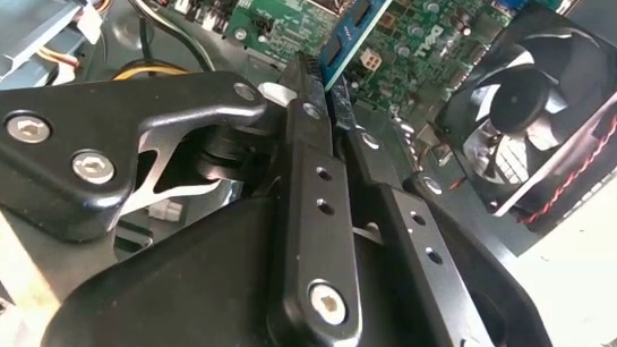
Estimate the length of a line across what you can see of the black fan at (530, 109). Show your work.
Real size ≈ 9.3 cm
Opposite edges: (473, 184), (589, 35)
Apparent size = √((589 - 473)² + (184 - 35)²) = 189 px
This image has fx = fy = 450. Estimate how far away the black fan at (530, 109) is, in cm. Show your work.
Depth = focal length × real size / apparent size = 450 × 9.3 / 189 = 22.1 cm
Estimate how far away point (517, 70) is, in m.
0.247
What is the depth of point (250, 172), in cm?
11.7
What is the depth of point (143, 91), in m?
0.098
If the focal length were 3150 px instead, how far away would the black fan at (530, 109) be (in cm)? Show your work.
Depth = focal length × real size / apparent size = 3150 × 9.3 / 189 = 155.0 cm
